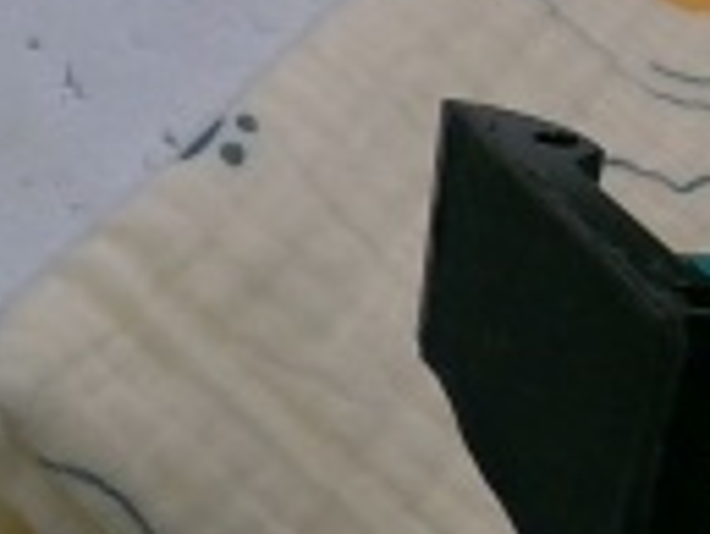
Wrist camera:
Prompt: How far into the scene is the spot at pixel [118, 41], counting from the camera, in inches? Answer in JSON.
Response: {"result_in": 7.0}

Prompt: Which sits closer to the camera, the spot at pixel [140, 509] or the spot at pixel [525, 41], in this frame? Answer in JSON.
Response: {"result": "spot at pixel [140, 509]"}

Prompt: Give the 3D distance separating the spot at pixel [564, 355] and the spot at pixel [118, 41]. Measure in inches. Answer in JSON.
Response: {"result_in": 4.3}

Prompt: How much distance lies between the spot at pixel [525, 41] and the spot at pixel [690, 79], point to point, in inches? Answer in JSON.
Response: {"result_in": 1.2}

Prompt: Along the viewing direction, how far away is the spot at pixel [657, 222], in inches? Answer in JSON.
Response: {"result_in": 7.3}

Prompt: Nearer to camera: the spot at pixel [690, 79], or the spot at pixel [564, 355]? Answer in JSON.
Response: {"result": "spot at pixel [564, 355]"}

